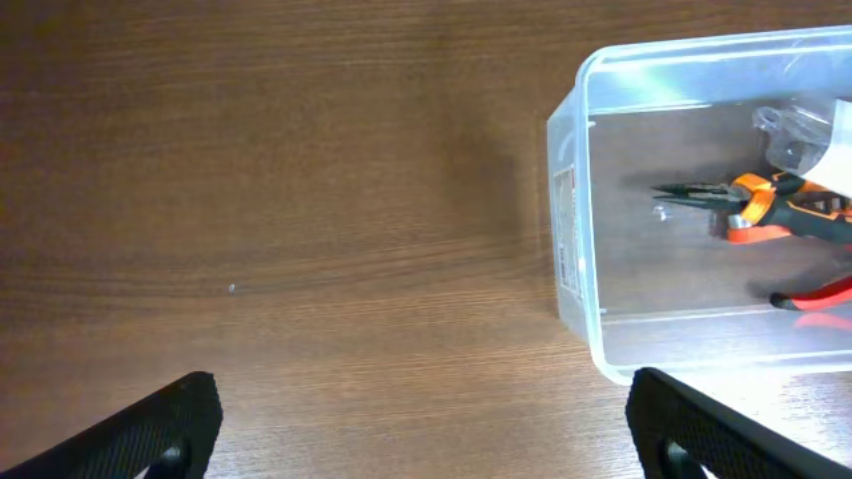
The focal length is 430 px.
**which way to nudge the arm for the label at [830, 173], left or right**
My answer: right.

**Right or left: which way to slide the gripper toward the container at [663, 288]?**
Easy: right.

**How far away along the pointing direction is the label at [830, 173] from the gripper fingertips in m? Roughly is fine.**
0.20m ahead.

